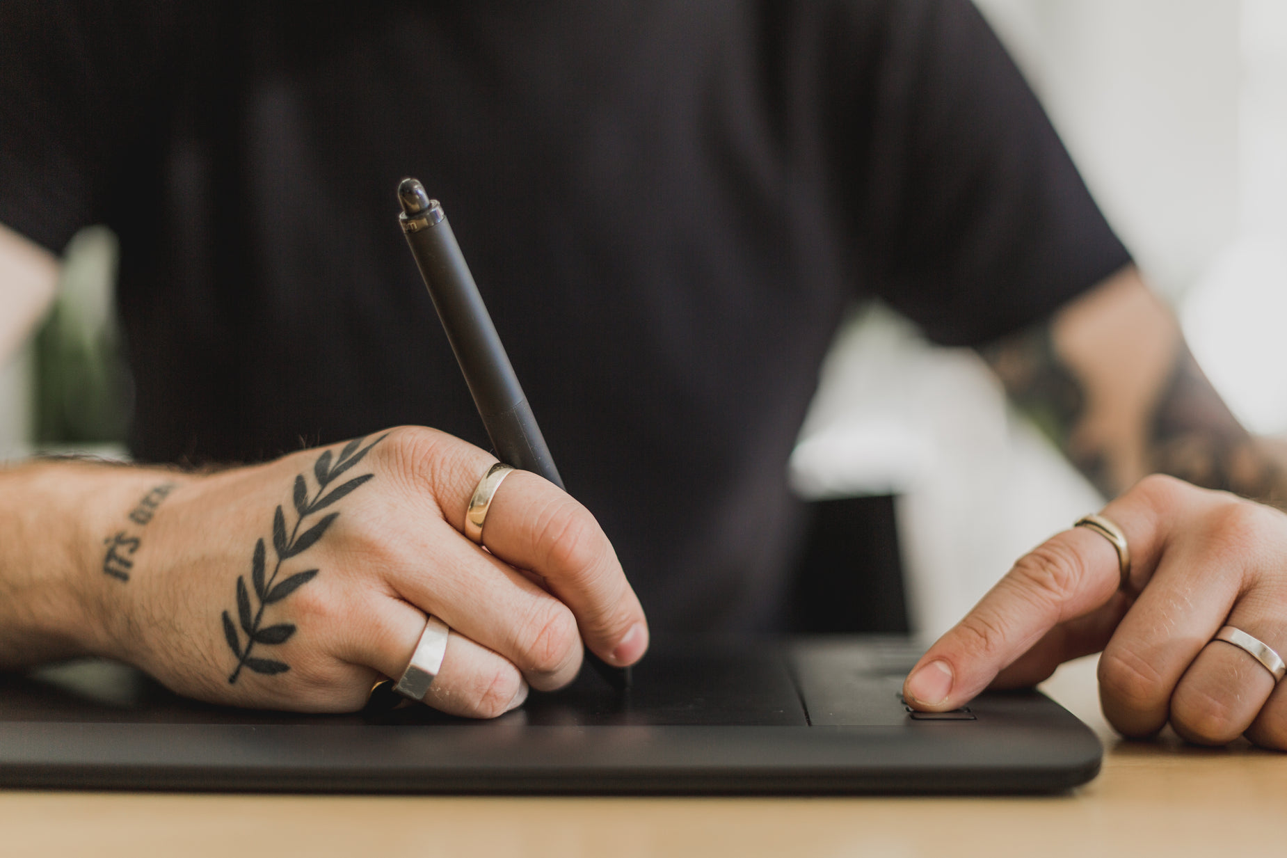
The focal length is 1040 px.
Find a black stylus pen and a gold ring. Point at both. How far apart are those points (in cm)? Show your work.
Black stylus pen: pixel (479, 353), depth ~ 25.4 cm
Gold ring: pixel (1114, 538), depth ~ 27.7 cm
Gap across the image ~ 17.2 cm
Depth gap = 27.7 - 25.4 = 2.3 cm
Total distance = sqrt(gap across the image**2 + depth gap**2) = sqrt(17.2**2 + 2.3**2) = 17.4 cm
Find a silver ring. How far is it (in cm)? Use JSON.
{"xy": [425, 660], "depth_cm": 24.6}
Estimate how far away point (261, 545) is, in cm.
26.7
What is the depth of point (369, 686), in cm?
25.9
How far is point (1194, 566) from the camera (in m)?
0.27
